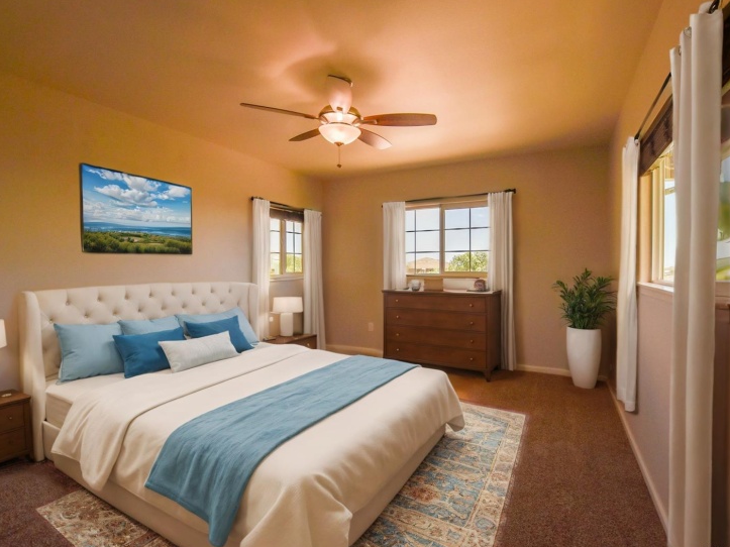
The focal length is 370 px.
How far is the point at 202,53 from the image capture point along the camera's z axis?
2.39m

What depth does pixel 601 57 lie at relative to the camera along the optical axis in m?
2.44

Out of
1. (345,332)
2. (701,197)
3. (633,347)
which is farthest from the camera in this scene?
(345,332)

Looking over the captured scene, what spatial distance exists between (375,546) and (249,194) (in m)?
3.93

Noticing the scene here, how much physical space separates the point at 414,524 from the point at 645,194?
105 inches

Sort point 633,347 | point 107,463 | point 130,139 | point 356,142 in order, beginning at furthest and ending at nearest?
1. point 356,142
2. point 130,139
3. point 633,347
4. point 107,463

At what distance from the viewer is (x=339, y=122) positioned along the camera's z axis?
2584mm

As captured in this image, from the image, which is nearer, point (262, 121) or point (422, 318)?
point (262, 121)

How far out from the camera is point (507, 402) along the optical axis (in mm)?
3561

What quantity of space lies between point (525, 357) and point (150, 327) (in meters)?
4.14

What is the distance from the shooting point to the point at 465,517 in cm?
192

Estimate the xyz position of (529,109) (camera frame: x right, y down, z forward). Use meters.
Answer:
(1.45, -1.45, 3.26)

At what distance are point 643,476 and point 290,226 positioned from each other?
4.54 meters

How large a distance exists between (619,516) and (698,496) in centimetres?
92

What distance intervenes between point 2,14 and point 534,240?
491 cm

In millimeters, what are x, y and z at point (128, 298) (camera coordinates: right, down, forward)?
(-2069, 216, 3232)

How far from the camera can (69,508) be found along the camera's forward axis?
1995mm

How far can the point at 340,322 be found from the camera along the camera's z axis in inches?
231

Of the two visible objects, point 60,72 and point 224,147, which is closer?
point 60,72

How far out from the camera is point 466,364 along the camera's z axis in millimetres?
4352

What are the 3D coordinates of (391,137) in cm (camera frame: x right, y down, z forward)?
(28, -143, 389)

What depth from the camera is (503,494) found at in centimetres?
212

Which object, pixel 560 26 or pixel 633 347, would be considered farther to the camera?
pixel 633 347
